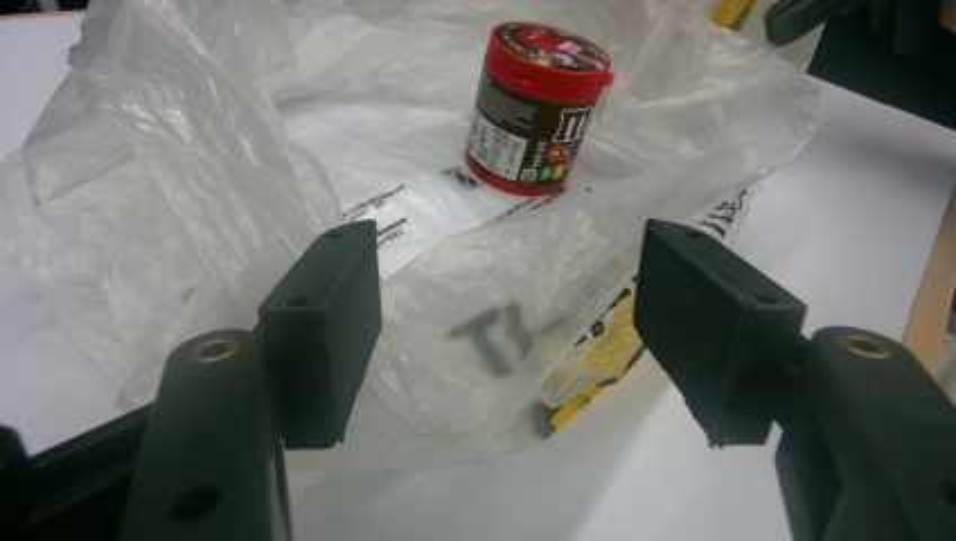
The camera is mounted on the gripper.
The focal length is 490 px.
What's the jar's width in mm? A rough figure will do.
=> 60
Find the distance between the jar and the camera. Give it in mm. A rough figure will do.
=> 242
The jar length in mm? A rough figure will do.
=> 88
